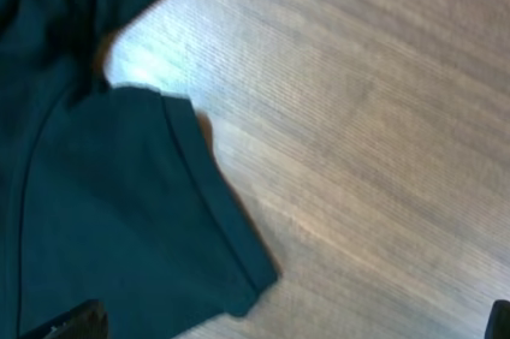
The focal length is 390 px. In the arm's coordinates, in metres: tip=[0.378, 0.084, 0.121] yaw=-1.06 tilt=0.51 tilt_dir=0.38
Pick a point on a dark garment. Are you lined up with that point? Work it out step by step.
Dark garment: at (77, 209)
Where the gripper would land: (282, 251)
Gap right in the image ≈ -0.109 m
Gap up in the image ≈ 0.024 m
Image right, in the arm's axes = (cos(yaw), sin(yaw)) = (cos(-1.06), sin(-1.06)) = (0.489, -0.872)
Image up, in the arm's axes = (-sin(yaw), cos(yaw)) = (0.872, 0.489)
Move = gap right * image right + gap up * image up = -0.109 * (0.489, -0.872) + 0.024 * (0.872, 0.489) = (-0.032, 0.107) m
Goal = tip + move = (0.378, 0.084) + (-0.032, 0.107) = (0.346, 0.191) m
Distance to move = sqrt((-0.032)^2 + 0.107^2) = 0.112 m
Lined up (within 0.02 m)? 0.112 >= 0.02, so no
